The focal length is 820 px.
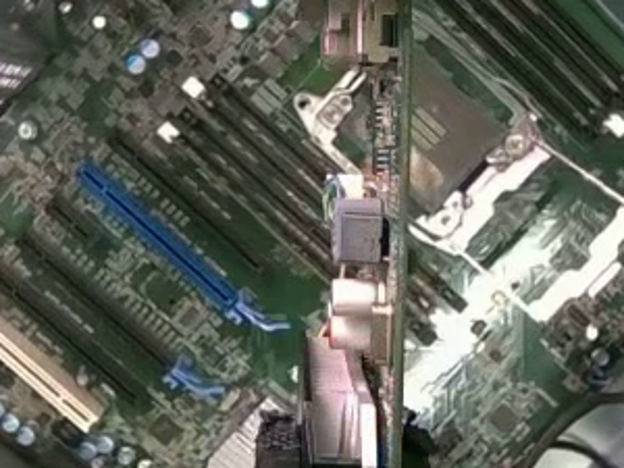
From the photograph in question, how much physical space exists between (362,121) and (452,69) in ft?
0.152

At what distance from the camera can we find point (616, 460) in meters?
0.407

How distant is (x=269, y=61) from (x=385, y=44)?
227 mm

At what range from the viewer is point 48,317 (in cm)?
36.3

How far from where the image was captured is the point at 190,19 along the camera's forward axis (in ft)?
1.173

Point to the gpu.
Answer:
(367,313)

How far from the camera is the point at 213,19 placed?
358 mm

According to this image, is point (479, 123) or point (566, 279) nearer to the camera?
point (566, 279)

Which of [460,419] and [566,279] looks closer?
[566,279]

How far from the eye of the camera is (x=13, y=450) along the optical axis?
38.2 centimetres

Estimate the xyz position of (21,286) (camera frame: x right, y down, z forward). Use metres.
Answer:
(-0.129, 0.023, 0.364)

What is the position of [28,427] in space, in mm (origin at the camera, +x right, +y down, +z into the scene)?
(-128, 87, 372)

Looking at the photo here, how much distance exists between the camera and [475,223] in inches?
14.34

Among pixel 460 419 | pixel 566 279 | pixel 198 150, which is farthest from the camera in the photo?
pixel 460 419

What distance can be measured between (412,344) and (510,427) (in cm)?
6.8

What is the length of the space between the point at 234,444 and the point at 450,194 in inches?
5.89

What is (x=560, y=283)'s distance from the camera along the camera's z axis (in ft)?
1.085

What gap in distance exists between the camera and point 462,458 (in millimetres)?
388
